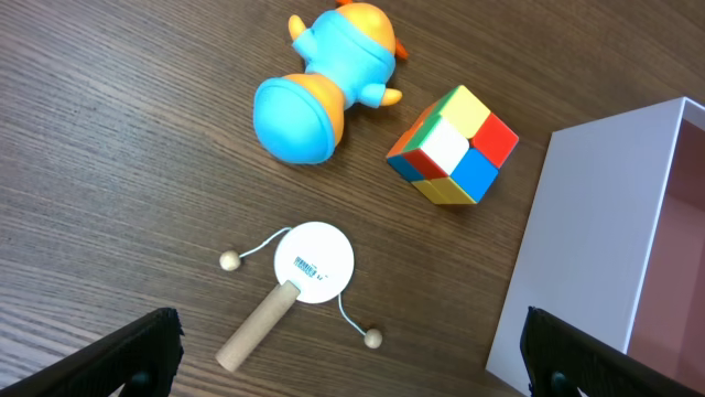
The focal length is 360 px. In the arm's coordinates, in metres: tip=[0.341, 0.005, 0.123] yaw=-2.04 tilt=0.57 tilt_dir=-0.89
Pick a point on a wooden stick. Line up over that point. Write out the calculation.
Wooden stick: pixel (280, 299)
Where the gripper would land: (297, 267)
Error right in the image ≈ -0.010 m
Error up in the image ≈ -0.017 m
Image right, in the arm's axes = (cos(yaw), sin(yaw)) = (cos(-2.04), sin(-2.04)) = (-0.452, -0.892)
Image up, in the arm's axes = (-sin(yaw), cos(yaw)) = (0.892, -0.452)
Move = error right · image right + error up · image up = -0.010 · (-0.452, -0.892) + (-0.017) · (0.892, -0.452) = (-0.011, 0.017) m
New position = tip + move = (0.341, 0.005) + (-0.011, 0.017) = (0.330, 0.022) m
Length of the move = √((-0.011)² + 0.017²) = 0.02025 m
Already lined up (within 0.02 m)? 0.02025 ≥ 0.02, so no
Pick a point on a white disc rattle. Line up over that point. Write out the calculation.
White disc rattle: pixel (314, 258)
Where the gripper would land: (297, 267)
Error right in the image ≈ 0.010 m
Error up in the image ≈ 0.005 m
Image right, in the arm's axes = (cos(yaw), sin(yaw)) = (cos(-2.04), sin(-2.04)) = (-0.452, -0.892)
Image up, in the arm's axes = (-sin(yaw), cos(yaw)) = (0.892, -0.452)
Move = error right · image right + error up · image up = 0.010 · (-0.452, -0.892) + 0.005 · (0.892, -0.452) = (0.000, -0.011) m
New position = tip + move = (0.341, 0.005) + (0.000, -0.011) = (0.341, -0.006) m
Length of the move = √(0.000² + (-0.011)²) = 0.011 m
Already lined up (within 0.02 m)? 0.011 < 0.02, so yes
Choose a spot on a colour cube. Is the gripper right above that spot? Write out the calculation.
Colour cube: pixel (448, 154)
Where the gripper would land: (297, 267)
Error right in the image ≈ 0.080 m
Error up in the image ≈ 0.066 m
Image right, in the arm's axes = (cos(yaw), sin(yaw)) = (cos(-2.04), sin(-2.04)) = (-0.452, -0.892)
Image up, in the arm's axes = (-sin(yaw), cos(yaw)) = (0.892, -0.452)
Move = error right · image right + error up · image up = 0.080 · (-0.452, -0.892) + 0.066 · (0.892, -0.452) = (0.023, -0.101) m
New position = tip + move = (0.341, 0.005) + (0.023, -0.101) = (0.364, -0.096) m
Length of the move = √(0.023² + (-0.101)²) = 0.104 m
Lined up (within 0.02 m)? 0.104 ≥ 0.02, so no
